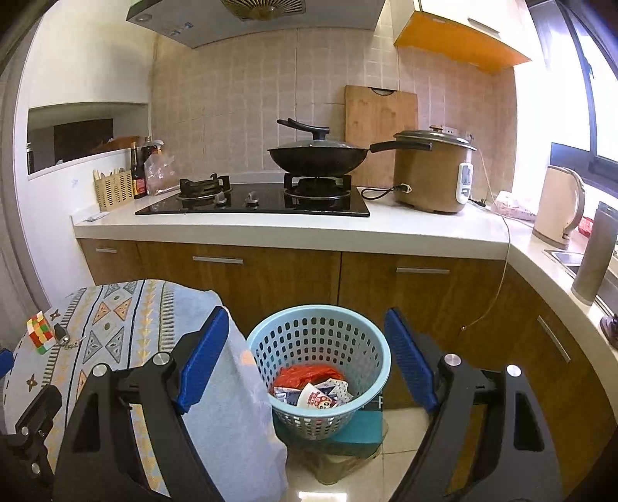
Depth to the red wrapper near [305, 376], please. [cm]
About 51.0 centimeters
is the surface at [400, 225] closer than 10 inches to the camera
No
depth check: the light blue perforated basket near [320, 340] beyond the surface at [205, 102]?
No
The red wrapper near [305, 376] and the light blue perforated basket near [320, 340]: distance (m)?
About 0.099 meters
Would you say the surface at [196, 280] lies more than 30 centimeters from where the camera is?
Yes
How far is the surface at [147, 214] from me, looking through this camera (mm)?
About 619 millimeters
